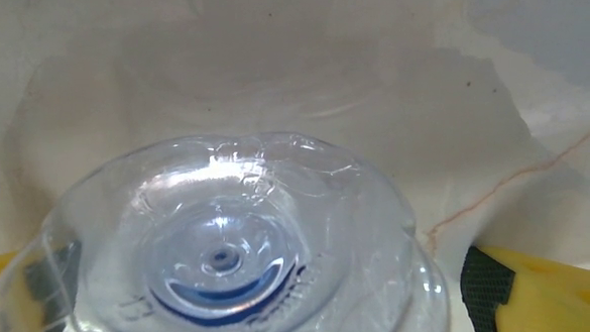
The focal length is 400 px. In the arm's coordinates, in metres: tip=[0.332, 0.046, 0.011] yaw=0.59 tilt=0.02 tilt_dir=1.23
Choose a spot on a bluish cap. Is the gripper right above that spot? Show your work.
Bluish cap: at (218, 314)
Where the gripper would land: (270, 261)
Gap right in the picture ≈ -0.011 m
Gap up in the picture ≈ 0.001 m
Picture right, in the arm's axes = (cos(yaw), sin(yaw)) = (cos(0.59), sin(0.59)) = (0.831, 0.556)
Picture up, in the arm's axes = (-sin(yaw), cos(yaw)) = (-0.556, 0.831)
Move = gap right · picture right + gap up · picture up = -0.011 · (0.831, 0.556) + 0.001 · (-0.556, 0.831) = (-0.010, -0.005) m
Target = tip + move = (0.332, 0.046) + (-0.010, -0.005) = (0.322, 0.041) m
Distance to move = √((-0.010)² + (-0.005)²) = 0.011 m
Lined up (within 0.02 m)? 0.011 < 0.02, so yes
